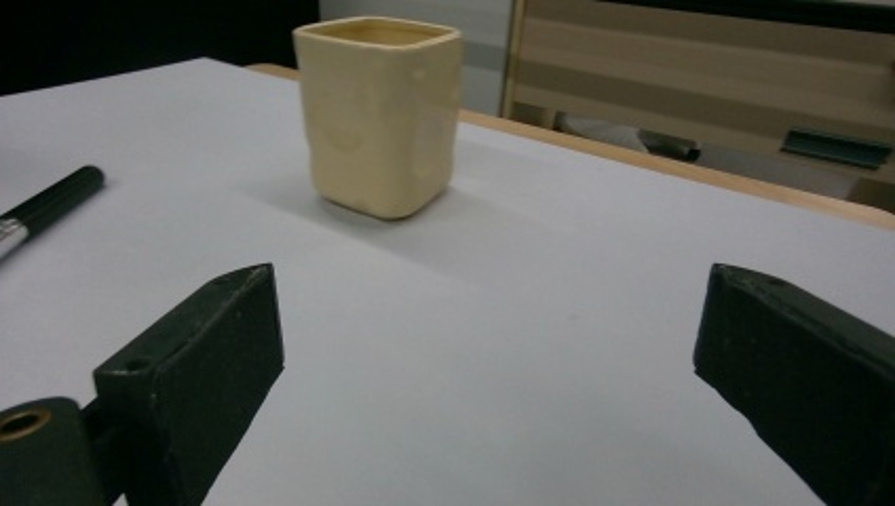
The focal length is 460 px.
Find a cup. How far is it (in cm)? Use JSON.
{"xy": [378, 117], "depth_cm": 26.0}
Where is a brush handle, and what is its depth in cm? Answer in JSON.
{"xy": [49, 207], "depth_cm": 28.0}
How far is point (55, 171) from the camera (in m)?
0.342
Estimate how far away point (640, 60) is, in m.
1.280
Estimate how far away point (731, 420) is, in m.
0.194
